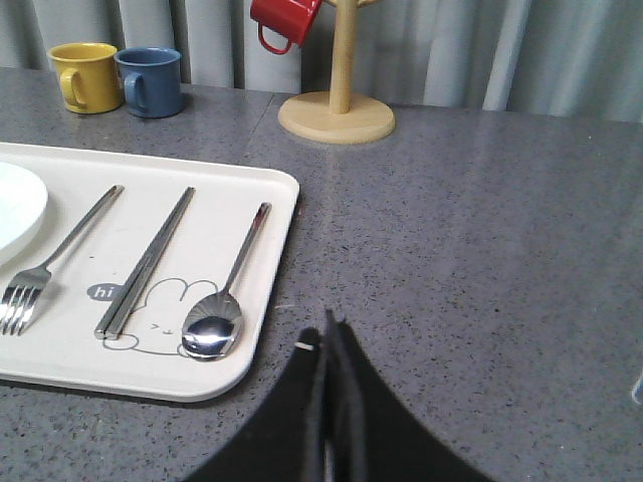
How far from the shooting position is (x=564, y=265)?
0.406 metres

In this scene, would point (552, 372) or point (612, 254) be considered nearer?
point (552, 372)

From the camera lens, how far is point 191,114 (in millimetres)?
624

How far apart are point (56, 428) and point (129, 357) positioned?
5.3 cm

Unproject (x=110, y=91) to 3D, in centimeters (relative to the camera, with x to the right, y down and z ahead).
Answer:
(-25.7, -16.9, 61.4)

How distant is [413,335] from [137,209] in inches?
10.35

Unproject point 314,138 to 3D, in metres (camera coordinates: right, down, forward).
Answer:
(-0.004, -0.107, 0.580)

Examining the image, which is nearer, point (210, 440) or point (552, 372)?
point (210, 440)

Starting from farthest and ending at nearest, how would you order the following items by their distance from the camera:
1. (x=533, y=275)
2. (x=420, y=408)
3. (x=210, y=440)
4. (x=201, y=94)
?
(x=201, y=94) > (x=533, y=275) > (x=420, y=408) > (x=210, y=440)

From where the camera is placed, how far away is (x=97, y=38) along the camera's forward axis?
2.356ft

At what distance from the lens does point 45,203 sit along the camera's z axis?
40.5 centimetres

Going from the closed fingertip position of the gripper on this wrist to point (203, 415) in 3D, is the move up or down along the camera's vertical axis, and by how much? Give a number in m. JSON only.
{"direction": "down", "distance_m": 0.071}

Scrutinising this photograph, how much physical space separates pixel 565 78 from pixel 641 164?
0.164 m

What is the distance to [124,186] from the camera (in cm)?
46.8

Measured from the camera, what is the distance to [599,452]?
0.270 metres

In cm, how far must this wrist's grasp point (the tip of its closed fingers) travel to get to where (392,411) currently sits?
4.0

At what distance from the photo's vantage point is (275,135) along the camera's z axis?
0.590 metres

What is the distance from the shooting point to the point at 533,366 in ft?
1.038

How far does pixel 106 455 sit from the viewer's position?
253 millimetres

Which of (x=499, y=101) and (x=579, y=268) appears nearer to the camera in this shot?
(x=579, y=268)

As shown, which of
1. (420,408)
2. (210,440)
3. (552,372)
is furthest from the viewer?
(552,372)

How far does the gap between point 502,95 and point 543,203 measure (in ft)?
0.834

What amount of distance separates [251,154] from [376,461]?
19.65 inches

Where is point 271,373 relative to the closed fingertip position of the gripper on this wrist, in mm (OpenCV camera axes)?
(-31, 56, 186)

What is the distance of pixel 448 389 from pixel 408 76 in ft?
1.687

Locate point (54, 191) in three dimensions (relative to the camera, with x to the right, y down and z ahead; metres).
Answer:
(-0.239, -0.035, 0.453)

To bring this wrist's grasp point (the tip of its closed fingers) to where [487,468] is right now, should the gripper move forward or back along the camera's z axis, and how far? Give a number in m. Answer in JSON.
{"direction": "forward", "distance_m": 0.142}
